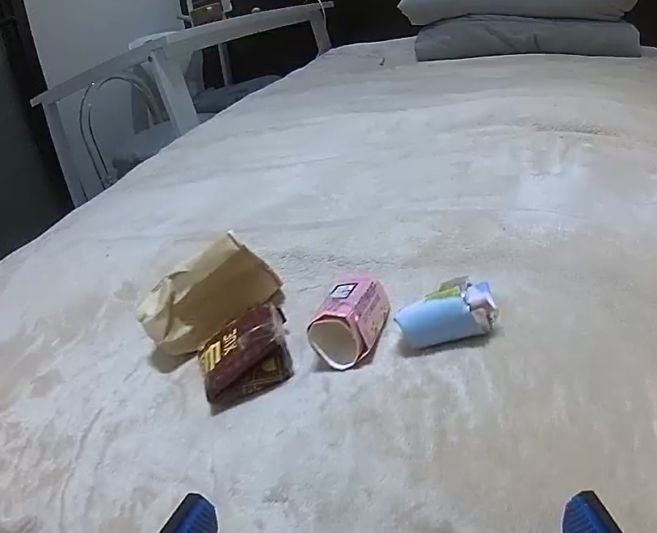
camera to the light blue wrapper at (444, 319) distance pls
Report lengths in centimeters. A rough figure will do.
=> 24 cm.
Compare the depth of the spot at pixel (233, 148) and the spot at pixel (43, 185). Which is farther?
=> Farther: the spot at pixel (43, 185)
Does the camera see the spot at pixel (568, 2) at a greater distance than the spot at pixel (432, 367)? True or false?
=> true
